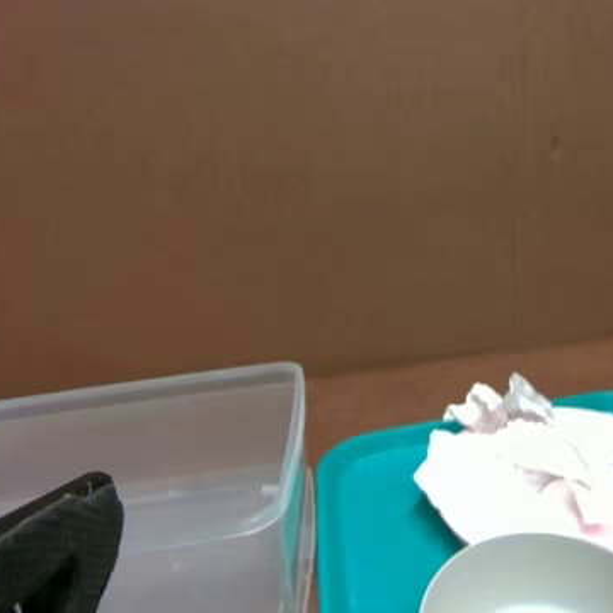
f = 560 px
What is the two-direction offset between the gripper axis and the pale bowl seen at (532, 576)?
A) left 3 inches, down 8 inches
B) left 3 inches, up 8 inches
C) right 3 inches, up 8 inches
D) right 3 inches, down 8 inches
D
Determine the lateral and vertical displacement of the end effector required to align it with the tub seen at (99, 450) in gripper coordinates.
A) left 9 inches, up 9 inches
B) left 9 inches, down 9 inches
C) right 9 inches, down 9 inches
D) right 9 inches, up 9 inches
B
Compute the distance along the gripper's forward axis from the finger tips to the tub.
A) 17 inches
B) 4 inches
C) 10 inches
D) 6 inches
C
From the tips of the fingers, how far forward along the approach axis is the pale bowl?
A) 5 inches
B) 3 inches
A
